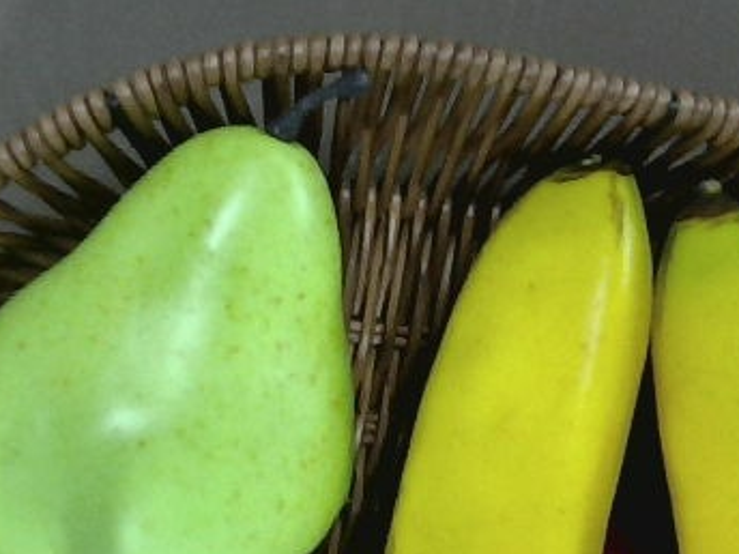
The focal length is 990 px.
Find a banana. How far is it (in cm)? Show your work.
Pixel: (527, 411)
Endpoints: (412, 438), (618, 471)
Span in pixels = √((618 - 412)² + (471 - 438)²) = 209 px
Physical span ≈ 3.4 cm
Depth = focal length · physical span / span in pixels = 990 · 3.4 / 209 = 16.1 cm
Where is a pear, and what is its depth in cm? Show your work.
Pixel: (145, 424)
Endpoints: (60, 260), (319, 539)
Span in pixels = √((319 - 60)² + (539 - 260)²) = 381 px
Physical span ≈ 6.7 cm
Depth = focal length · physical span / span in pixels = 990 · 6.7 / 381 = 17.4 cm
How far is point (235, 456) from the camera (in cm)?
16.2
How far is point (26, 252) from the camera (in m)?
0.198
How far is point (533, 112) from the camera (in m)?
0.185
